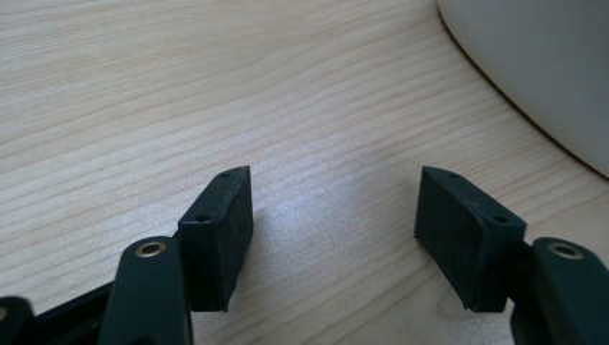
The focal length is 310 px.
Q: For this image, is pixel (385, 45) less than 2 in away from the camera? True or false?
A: false
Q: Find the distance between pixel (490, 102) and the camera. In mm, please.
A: approx. 137 mm
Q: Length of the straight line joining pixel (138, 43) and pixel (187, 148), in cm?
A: approx. 7.4 cm
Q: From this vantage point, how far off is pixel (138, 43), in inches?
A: approx. 6.1 in
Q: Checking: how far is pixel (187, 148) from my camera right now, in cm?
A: approx. 12.4 cm
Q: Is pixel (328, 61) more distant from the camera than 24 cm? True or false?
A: false
